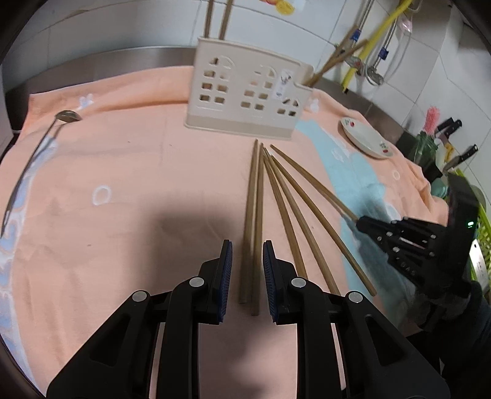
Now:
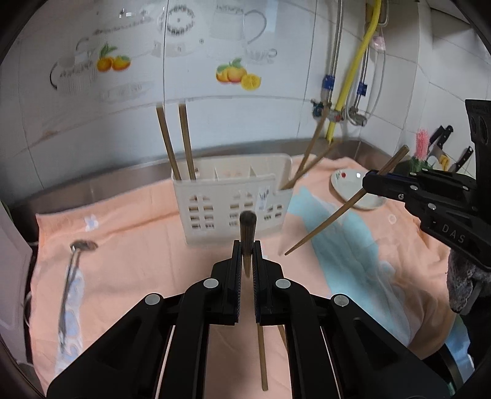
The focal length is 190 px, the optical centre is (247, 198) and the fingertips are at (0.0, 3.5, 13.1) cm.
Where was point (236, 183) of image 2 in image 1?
[262, 53]
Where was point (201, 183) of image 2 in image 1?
[228, 43]
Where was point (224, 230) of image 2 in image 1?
[233, 111]
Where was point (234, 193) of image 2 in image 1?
[257, 67]
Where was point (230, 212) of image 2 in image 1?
[247, 88]
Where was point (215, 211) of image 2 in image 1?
[231, 83]
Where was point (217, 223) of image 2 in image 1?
[228, 99]
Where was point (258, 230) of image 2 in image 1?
[268, 125]
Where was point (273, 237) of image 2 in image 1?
[282, 140]
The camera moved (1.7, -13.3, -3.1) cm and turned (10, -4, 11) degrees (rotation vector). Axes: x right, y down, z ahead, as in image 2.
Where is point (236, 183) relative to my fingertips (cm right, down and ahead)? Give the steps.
Same point in image 1: (262, 53)
Lens distortion: too large to triangulate
Depth ≈ 25.8 cm
Right of the camera = (x − centre x) × depth / focal length = (236 − 247) × 25.8 / 190 = -1.5 cm
Down from the camera = (y − centre y) × depth / focal length = (183 − 198) × 25.8 / 190 = -2.0 cm
From the fingertips = (right, down, depth) − fingertips = (-1.5, -2.0, 25.8) − (0.0, 3.5, 13.1) = (-1.5, -5.5, 12.7) cm
Between the fingers? no
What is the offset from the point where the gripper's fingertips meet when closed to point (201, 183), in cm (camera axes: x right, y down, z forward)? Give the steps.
Same point in image 1: (228, 43)
Lens distortion: too large to triangulate
Depth ≈ 24.5 cm
Right of the camera ≈ -6.1 cm
Down from the camera ≈ -1.9 cm
From the fingertips = (right, down, depth) − fingertips = (-6.1, -1.9, 24.5) − (0.0, 3.5, 13.1) = (-6.1, -5.4, 11.4) cm
Between the fingers? no
